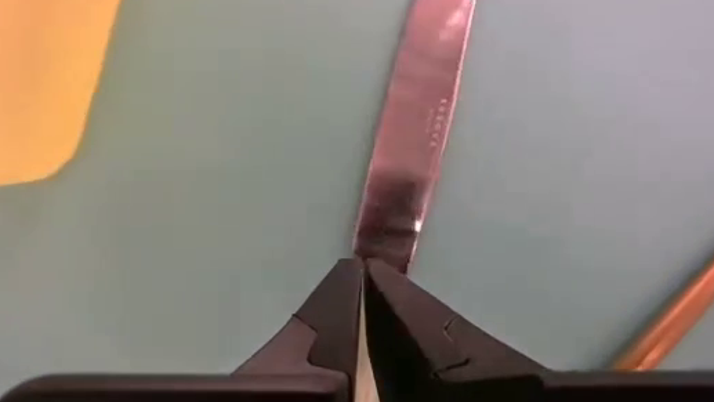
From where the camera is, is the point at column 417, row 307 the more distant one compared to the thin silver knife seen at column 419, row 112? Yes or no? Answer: no
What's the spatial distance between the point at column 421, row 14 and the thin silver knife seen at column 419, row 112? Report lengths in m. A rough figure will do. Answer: 0.03 m or so.
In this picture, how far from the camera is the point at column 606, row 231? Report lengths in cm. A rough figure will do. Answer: That's 14 cm.
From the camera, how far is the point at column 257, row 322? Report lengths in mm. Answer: About 141 mm from the camera.
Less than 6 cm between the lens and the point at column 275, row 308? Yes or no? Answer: no
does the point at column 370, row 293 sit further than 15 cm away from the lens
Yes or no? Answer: no
